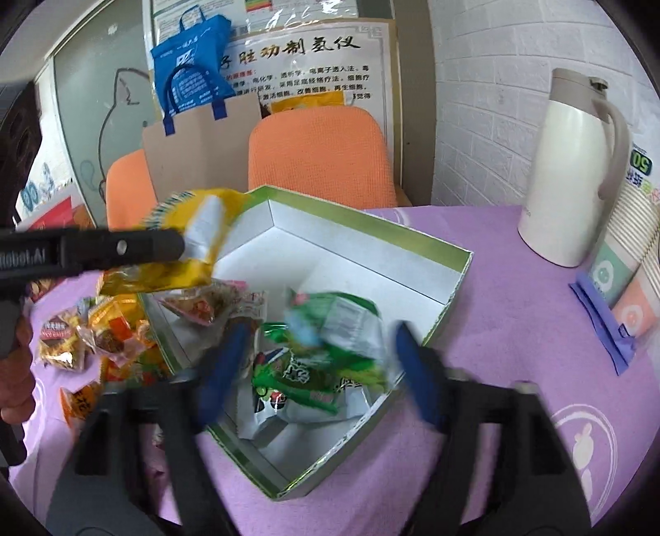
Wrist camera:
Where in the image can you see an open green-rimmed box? x=363, y=231
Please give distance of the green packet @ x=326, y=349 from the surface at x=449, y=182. 84.8 cm
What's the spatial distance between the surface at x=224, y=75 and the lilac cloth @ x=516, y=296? 105.2 cm
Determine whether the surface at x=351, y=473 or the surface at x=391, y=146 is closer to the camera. The surface at x=351, y=473
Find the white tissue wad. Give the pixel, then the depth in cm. Not in this picture
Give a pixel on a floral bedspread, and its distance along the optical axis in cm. Not in frame
